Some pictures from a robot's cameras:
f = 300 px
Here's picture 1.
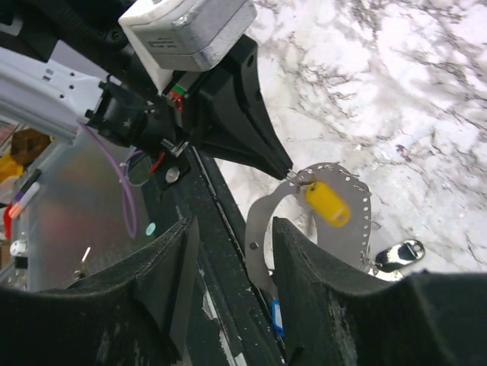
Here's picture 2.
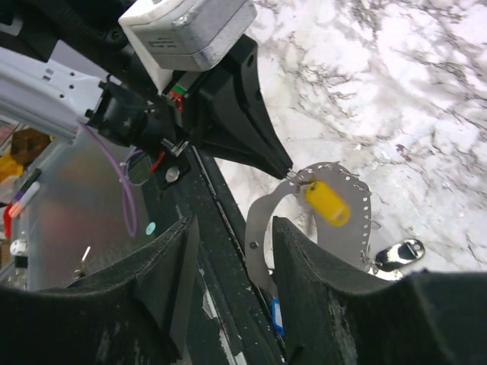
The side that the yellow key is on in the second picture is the right.
